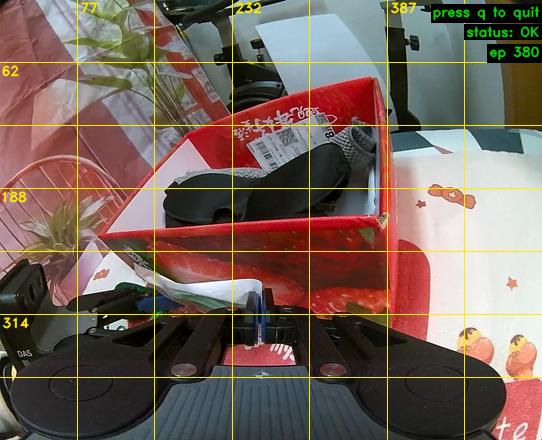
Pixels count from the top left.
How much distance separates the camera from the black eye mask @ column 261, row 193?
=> 251 mm.
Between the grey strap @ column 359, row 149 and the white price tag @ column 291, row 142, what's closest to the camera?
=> The grey strap.
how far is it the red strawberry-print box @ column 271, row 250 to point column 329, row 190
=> 92 mm.
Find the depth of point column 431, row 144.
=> 304 mm.
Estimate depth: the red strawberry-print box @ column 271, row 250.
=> 145 mm.
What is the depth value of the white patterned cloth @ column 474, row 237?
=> 182 mm.
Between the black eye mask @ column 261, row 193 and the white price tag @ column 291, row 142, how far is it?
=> 127 mm.
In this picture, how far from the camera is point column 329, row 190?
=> 204 mm.
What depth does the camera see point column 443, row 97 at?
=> 760 mm.
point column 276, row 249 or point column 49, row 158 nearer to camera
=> Point column 276, row 249.
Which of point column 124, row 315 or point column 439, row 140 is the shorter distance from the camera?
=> Point column 124, row 315.
